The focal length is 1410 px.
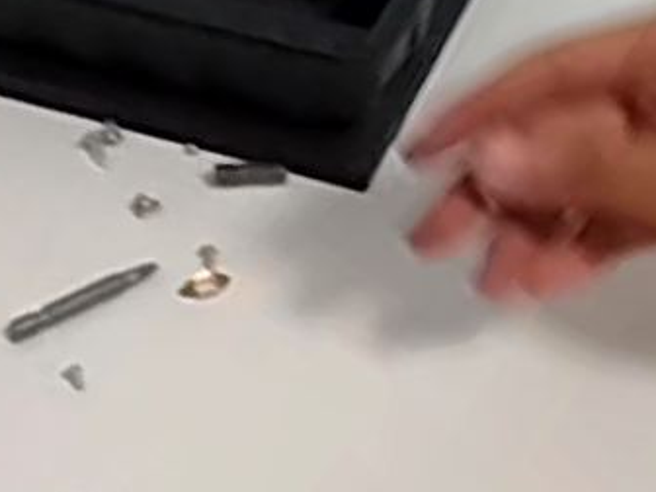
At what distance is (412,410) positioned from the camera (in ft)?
1.235

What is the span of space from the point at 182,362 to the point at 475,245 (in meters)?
0.088

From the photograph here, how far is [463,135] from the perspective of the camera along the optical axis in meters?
0.360

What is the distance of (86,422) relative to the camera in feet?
1.220

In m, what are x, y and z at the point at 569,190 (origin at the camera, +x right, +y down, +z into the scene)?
(0.056, -0.014, 0.352)

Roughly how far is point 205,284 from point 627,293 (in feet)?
0.382

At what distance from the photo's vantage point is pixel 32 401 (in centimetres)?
37.7

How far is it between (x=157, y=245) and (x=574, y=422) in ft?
0.419

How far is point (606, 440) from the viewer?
373mm

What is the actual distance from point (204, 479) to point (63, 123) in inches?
6.00

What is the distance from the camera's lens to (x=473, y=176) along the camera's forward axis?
354 millimetres

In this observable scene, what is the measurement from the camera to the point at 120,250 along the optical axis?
1.367 feet

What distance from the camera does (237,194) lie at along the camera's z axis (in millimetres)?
435

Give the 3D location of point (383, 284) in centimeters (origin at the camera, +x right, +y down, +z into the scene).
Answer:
(1.5, 1.0, 40.8)

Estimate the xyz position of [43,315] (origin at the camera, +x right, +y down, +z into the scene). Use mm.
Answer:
(-80, 20, 392)

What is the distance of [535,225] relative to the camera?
1.202ft
